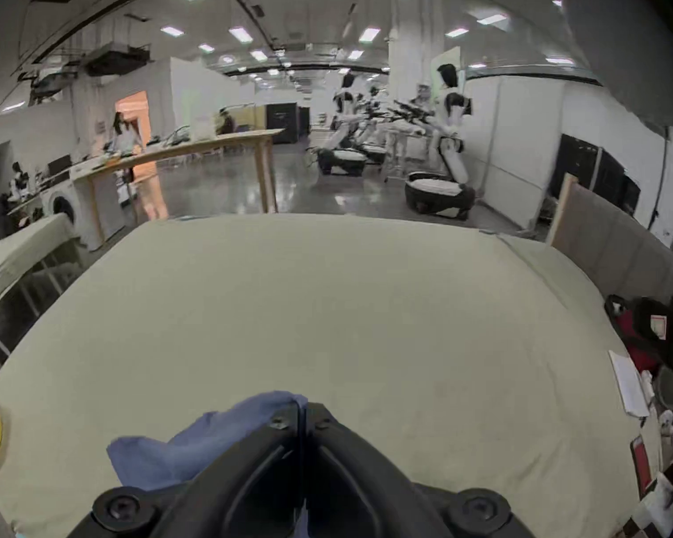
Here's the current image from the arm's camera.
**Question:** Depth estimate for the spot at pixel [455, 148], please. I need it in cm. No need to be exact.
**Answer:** 219

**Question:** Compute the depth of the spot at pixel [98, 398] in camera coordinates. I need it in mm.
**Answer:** 264

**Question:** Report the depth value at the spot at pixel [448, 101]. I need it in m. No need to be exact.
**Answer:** 1.87

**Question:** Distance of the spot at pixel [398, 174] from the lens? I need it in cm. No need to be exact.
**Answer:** 392

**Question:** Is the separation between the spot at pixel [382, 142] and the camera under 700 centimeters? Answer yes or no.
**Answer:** Yes

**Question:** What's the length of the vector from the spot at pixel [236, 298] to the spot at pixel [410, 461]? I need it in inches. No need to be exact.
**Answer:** 18

